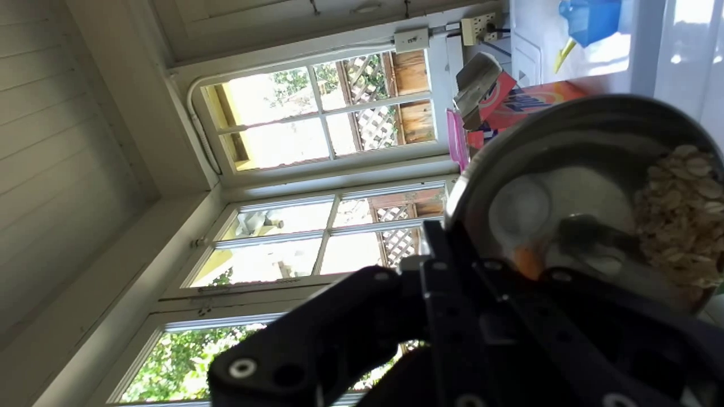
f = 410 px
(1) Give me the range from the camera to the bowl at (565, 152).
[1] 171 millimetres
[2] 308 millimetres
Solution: 1
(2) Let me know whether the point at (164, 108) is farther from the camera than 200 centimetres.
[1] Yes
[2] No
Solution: 2
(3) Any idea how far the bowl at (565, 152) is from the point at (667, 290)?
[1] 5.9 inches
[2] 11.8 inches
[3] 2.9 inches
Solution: 3
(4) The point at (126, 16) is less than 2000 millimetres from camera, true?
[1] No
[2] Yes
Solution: 2
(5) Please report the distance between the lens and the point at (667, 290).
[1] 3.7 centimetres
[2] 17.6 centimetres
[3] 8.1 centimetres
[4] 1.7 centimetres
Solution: 2
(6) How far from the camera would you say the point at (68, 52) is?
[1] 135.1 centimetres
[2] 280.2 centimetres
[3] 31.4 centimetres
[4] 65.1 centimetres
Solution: 1
